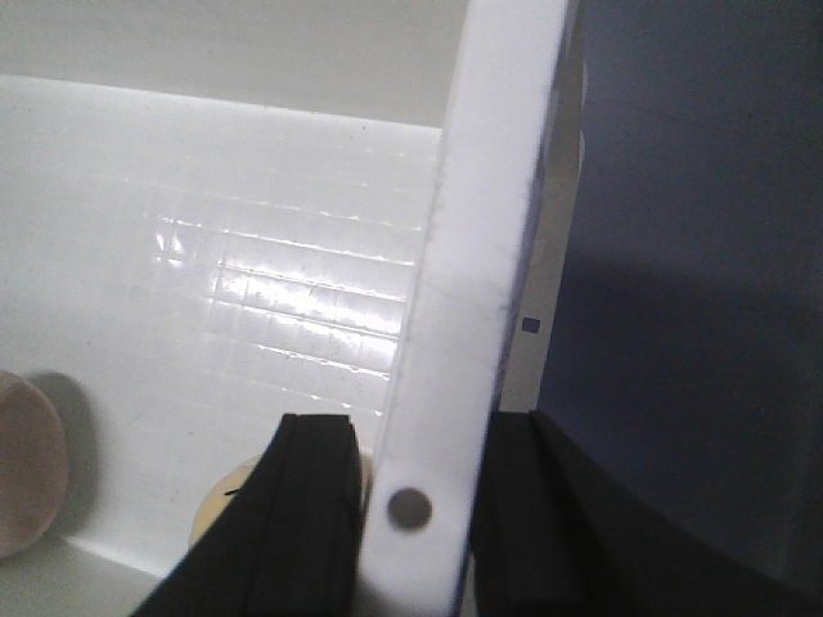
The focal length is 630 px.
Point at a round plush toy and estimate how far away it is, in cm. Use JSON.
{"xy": [32, 440], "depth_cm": 33.0}
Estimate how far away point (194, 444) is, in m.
0.35
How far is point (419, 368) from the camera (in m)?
0.09
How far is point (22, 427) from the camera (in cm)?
32.7
